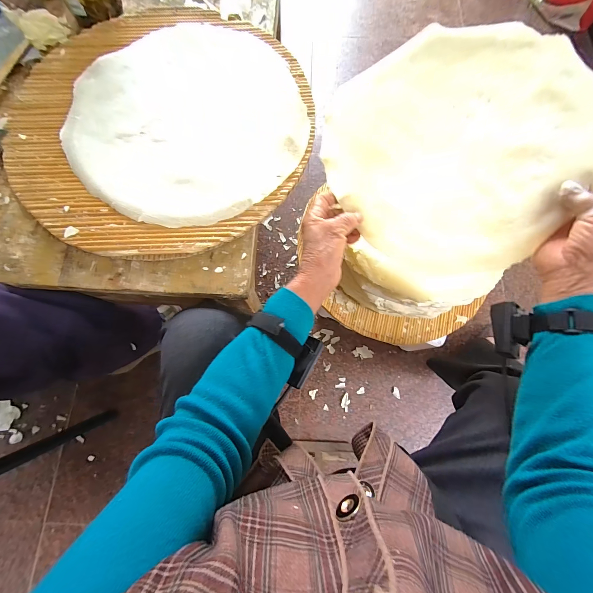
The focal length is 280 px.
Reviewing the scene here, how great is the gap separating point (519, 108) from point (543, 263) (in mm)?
209

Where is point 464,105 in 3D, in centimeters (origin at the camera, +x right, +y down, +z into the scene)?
(23.7, -26.9, 39.9)

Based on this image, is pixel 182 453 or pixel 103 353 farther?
pixel 103 353

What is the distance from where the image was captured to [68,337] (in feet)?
1.450

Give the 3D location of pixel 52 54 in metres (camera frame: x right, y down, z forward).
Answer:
(-0.399, -0.396, 0.463)

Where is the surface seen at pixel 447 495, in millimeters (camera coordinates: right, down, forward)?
(199, 262, 373)

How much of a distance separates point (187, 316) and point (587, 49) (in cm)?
213.6

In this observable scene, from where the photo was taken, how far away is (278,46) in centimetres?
46.2

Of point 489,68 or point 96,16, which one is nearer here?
point 489,68

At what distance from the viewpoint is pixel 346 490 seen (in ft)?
0.845

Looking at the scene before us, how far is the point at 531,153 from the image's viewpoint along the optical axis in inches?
14.30

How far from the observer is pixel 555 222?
0.359 metres

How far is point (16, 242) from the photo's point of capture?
1.270 ft

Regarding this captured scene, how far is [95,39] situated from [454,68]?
571 mm

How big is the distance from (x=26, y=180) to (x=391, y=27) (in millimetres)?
1519

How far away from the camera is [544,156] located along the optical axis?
359mm

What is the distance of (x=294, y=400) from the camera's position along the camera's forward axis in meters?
0.816

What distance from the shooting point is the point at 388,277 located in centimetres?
51.5

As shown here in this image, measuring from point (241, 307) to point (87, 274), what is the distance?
242 millimetres

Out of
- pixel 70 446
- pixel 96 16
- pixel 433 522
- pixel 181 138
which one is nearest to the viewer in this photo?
pixel 433 522

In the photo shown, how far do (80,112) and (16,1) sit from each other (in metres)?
0.319

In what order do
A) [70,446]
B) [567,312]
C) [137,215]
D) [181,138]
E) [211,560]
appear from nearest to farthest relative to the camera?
1. [211,560]
2. [567,312]
3. [137,215]
4. [181,138]
5. [70,446]

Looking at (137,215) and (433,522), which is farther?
(137,215)
